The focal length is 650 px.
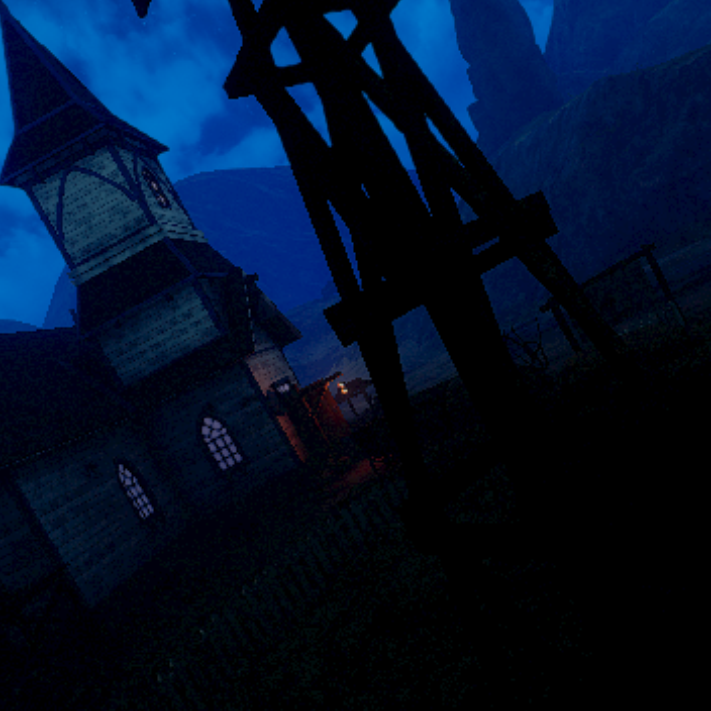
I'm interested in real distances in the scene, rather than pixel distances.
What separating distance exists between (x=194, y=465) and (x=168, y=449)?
100 cm

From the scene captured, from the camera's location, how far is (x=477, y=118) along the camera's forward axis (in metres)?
75.7

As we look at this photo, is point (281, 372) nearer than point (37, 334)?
Yes

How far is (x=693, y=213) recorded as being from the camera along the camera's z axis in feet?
115

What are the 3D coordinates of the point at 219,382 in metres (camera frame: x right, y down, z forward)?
(-4.19, 0.85, 22.09)

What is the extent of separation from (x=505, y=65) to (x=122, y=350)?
64.1m

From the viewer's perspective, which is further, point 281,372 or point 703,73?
point 703,73

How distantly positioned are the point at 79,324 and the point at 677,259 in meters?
24.5

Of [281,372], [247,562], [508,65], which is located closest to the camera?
[247,562]

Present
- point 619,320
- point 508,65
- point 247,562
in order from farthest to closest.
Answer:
point 508,65 > point 247,562 > point 619,320

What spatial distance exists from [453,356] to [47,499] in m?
16.6

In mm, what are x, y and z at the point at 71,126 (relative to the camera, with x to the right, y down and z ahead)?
(-8836, -7410, 22420)

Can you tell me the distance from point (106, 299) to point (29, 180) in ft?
15.2

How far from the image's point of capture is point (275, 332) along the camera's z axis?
25857mm

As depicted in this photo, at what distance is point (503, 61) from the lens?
71.5m

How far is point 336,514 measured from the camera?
15984mm

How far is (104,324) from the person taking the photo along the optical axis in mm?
22357

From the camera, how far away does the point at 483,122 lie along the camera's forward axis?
247 ft

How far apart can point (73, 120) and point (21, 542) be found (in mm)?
13256

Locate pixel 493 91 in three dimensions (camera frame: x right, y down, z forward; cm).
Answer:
(1642, -3081, 7281)

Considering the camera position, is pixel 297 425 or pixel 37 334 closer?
pixel 297 425

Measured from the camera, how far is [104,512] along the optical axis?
62.9ft

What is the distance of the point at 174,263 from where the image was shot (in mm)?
21952
